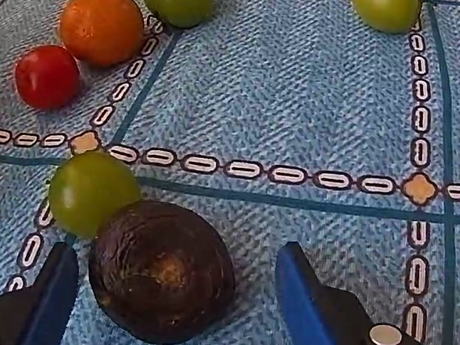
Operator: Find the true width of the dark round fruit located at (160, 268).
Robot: Close to 38 millimeters.
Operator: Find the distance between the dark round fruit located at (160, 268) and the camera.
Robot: Its depth is about 114 millimeters.
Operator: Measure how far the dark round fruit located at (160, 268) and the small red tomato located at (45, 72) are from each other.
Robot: Roughly 107 millimeters in a straight line.
